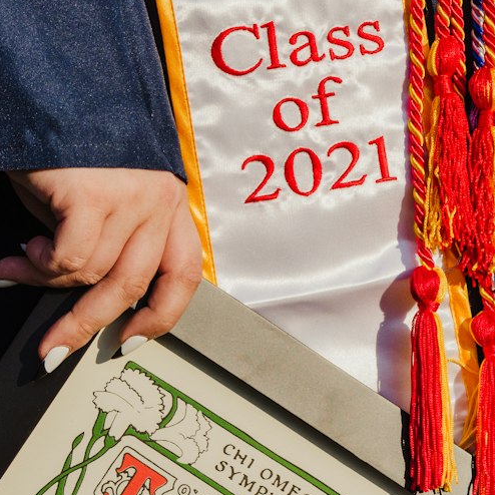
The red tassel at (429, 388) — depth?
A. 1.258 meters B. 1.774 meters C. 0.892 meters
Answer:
A
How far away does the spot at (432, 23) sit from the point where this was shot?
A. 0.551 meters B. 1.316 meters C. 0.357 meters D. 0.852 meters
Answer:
B
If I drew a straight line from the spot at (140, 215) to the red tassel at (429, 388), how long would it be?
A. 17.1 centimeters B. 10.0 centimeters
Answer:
A
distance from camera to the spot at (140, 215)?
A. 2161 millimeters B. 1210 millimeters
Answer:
B
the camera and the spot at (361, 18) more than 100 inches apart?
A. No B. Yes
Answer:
A
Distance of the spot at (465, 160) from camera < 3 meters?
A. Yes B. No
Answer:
A
